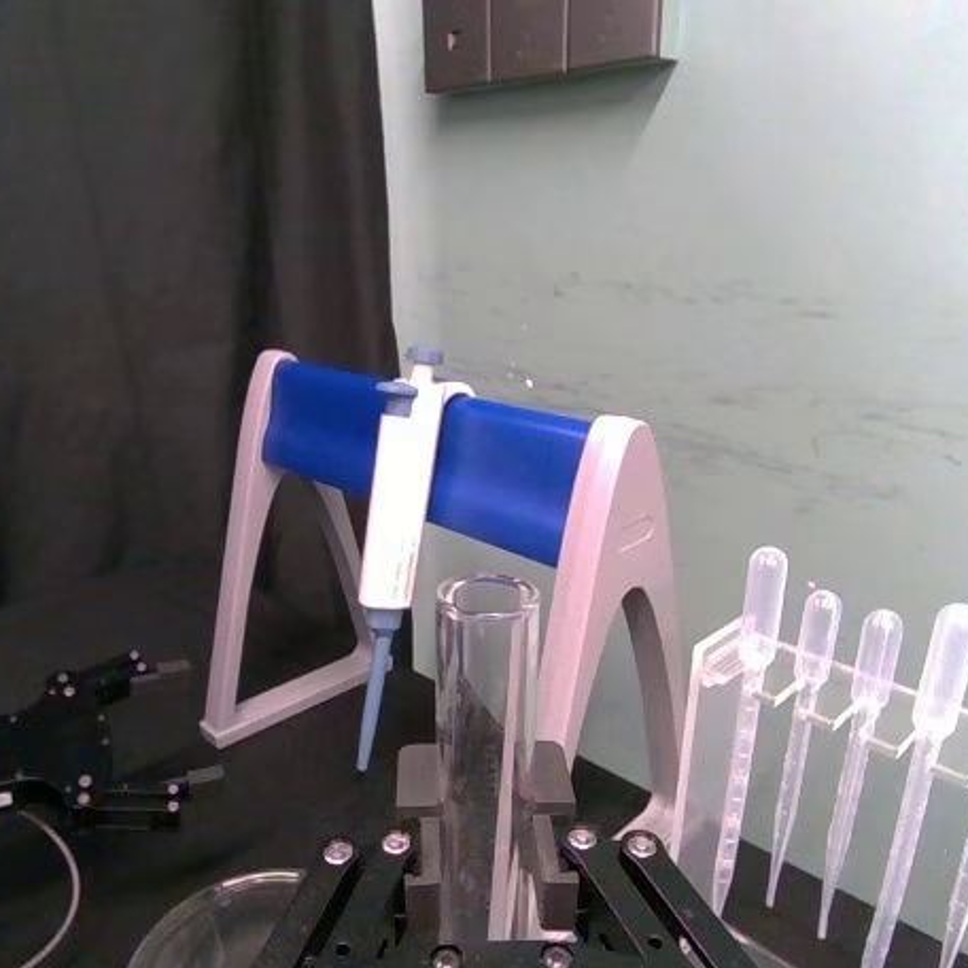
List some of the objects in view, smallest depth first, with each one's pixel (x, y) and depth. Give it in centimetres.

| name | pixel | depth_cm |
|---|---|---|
| white micropipette | [882, 631] | 30.7 |
| white micropipette | [820, 620] | 32.6 |
| white micropipette | [765, 586] | 34.0 |
| gray switch panel | [457, 41] | 79.9 |

